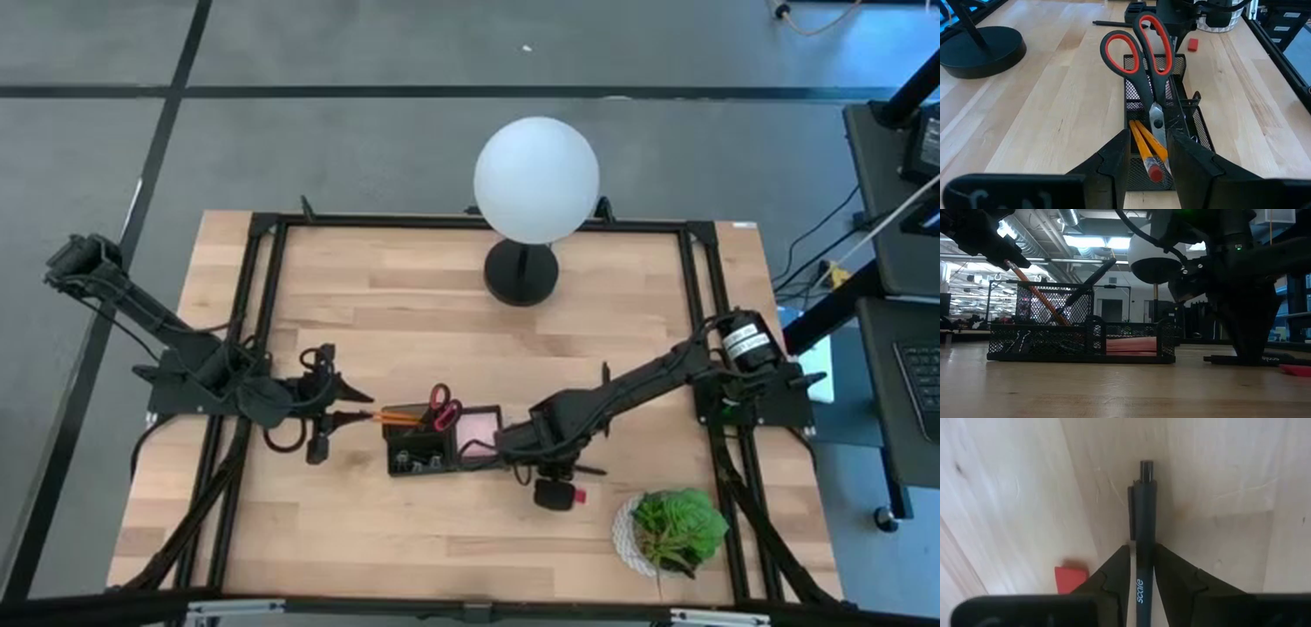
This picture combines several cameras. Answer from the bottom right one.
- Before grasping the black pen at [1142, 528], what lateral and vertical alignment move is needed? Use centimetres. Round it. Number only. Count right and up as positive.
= (0, 2)
